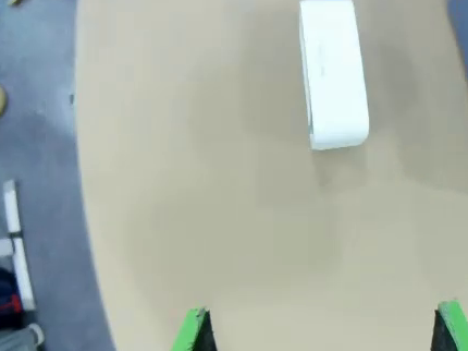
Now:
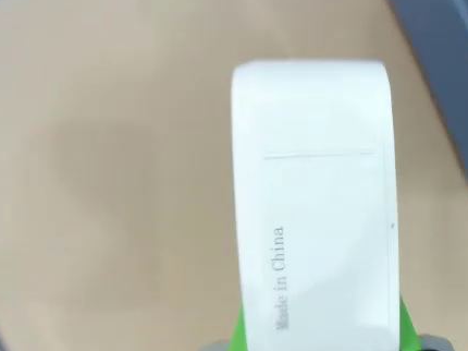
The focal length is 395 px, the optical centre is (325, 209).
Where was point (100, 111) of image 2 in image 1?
[227, 75]
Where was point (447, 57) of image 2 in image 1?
out of view
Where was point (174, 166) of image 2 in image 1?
[277, 128]
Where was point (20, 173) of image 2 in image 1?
[148, 106]
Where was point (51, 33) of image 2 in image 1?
[196, 6]
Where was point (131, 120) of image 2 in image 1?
[250, 87]
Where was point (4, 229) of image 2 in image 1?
[121, 145]
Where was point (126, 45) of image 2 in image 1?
[257, 31]
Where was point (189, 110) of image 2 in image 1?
[296, 91]
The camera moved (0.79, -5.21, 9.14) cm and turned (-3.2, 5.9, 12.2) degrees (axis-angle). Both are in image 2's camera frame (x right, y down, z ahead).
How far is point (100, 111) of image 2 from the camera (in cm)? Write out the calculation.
Match in image 1: (227, 75)
Lens distortion: too large to triangulate
Estimated depth: about 26.2 cm
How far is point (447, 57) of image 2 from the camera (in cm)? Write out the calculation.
Match in image 1: out of view, so can't triangulate
Estimated depth: about 25.3 cm
